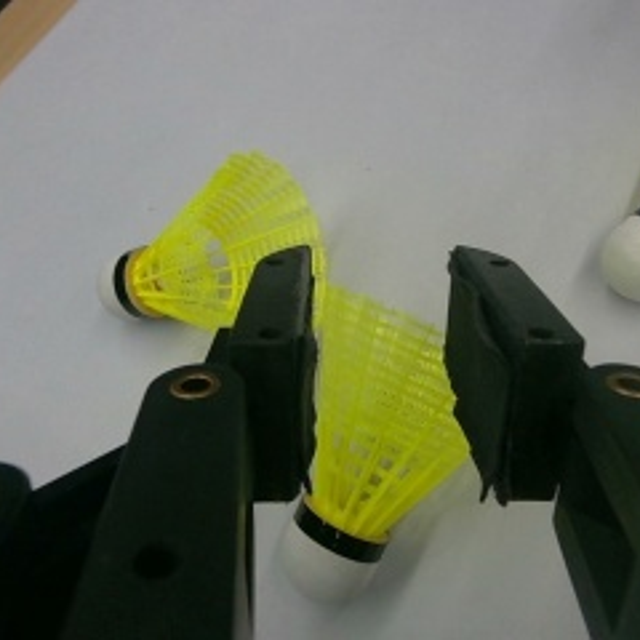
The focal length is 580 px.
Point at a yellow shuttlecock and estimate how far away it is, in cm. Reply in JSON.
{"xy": [177, 278], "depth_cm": 19.8}
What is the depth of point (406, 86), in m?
0.25
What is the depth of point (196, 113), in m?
0.28
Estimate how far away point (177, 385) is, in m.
0.08
